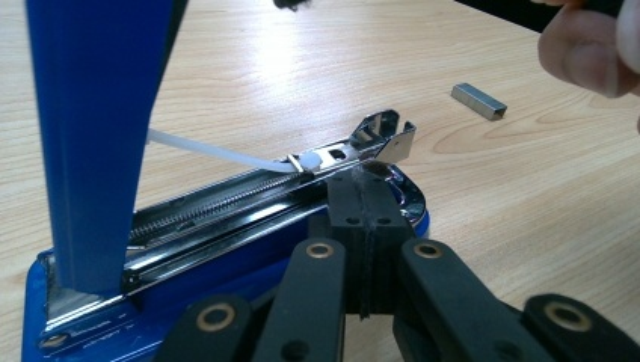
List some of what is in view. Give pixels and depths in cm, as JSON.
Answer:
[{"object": "staple strip", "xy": [479, 100], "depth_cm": 21.1}, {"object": "opened blue stapler", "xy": [227, 219], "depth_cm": 9.0}]

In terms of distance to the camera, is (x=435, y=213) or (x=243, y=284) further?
(x=435, y=213)

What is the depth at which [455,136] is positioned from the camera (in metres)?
0.190

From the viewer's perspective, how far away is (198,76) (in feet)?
0.737

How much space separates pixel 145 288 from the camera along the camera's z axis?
0.088 m

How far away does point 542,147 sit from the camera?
18.8 cm

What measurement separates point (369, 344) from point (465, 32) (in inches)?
13.57

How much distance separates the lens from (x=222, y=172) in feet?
0.502

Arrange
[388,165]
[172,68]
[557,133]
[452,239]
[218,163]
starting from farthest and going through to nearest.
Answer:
[172,68], [557,133], [218,163], [452,239], [388,165]

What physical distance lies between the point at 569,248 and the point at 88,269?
0.541 feet

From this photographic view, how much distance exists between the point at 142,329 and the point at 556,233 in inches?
6.21

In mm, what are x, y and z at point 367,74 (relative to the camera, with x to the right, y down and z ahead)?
(35, -80, 246)

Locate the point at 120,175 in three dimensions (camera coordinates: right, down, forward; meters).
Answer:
(-0.038, -0.001, 0.061)

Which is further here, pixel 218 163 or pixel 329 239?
pixel 218 163

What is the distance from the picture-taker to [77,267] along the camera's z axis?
7.3cm

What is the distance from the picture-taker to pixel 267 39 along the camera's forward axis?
285 mm

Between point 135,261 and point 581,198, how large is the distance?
18.9cm

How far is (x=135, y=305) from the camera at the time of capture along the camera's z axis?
0.087m
